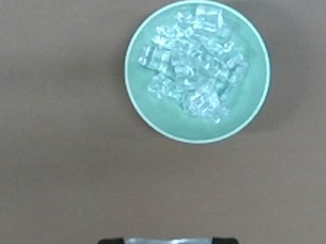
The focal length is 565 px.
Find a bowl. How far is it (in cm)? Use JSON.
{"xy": [147, 112], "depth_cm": 53.6}
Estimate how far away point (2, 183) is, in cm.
60.6
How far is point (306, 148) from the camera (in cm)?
57.7
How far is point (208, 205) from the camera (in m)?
0.594
